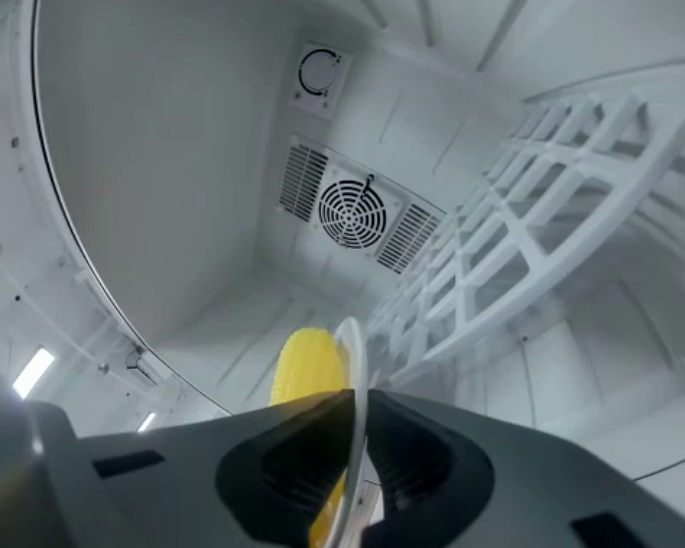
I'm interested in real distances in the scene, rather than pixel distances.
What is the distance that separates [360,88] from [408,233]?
0.502 feet

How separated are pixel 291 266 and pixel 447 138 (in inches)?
10.58

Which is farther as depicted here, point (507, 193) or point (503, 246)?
point (507, 193)

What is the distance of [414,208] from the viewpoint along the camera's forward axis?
8.50 inches

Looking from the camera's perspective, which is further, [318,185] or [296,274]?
[296,274]

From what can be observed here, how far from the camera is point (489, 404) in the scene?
20.0cm

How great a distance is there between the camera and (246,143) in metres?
0.209

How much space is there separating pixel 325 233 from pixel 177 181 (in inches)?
6.78

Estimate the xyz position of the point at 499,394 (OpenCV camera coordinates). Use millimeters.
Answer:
(178, 138, 195)

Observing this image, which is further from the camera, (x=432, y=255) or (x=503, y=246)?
(x=432, y=255)

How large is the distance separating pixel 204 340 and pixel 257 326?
0.246 feet

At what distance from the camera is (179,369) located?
22.6cm

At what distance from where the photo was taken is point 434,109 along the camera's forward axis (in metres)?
0.155

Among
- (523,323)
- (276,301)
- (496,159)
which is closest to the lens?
(496,159)

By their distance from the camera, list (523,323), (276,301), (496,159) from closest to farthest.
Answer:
1. (496,159)
2. (523,323)
3. (276,301)

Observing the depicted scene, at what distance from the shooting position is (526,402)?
0.154 metres

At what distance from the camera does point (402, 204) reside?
216mm

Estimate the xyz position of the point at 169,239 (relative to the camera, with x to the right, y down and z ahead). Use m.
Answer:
(-0.171, -0.035, 0.188)

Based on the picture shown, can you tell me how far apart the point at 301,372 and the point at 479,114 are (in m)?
0.241

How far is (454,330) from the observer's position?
79 mm

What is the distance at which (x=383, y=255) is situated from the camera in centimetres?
26.3

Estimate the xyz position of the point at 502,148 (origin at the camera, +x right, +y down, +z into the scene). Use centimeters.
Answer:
(12.5, -10.2, 13.6)

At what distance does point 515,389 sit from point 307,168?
33.8cm
